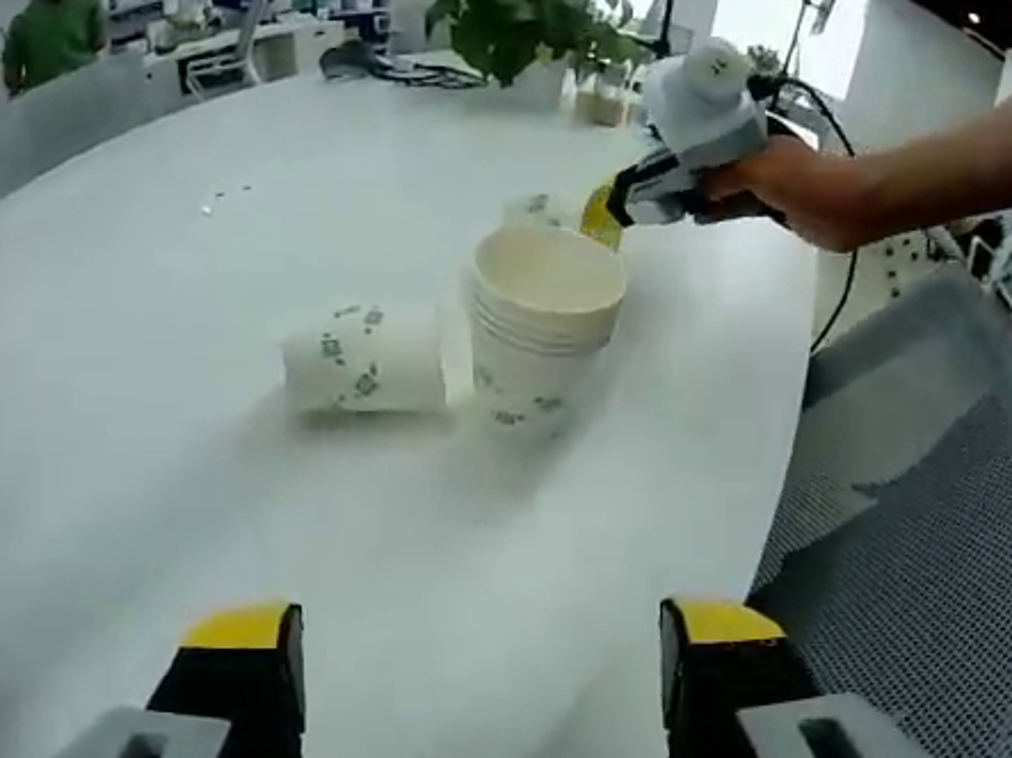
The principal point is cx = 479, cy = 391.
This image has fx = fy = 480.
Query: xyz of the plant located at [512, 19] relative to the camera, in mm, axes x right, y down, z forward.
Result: (59, -590, 617)
